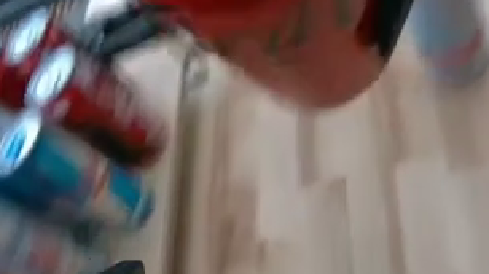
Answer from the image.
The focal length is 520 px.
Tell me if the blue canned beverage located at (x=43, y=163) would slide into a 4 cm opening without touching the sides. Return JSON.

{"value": false}

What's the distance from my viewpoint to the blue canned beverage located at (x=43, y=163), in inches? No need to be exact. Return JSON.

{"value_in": 16}

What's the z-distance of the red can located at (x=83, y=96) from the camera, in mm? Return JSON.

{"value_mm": 433}

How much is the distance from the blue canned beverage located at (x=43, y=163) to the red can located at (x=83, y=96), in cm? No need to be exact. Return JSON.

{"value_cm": 7}

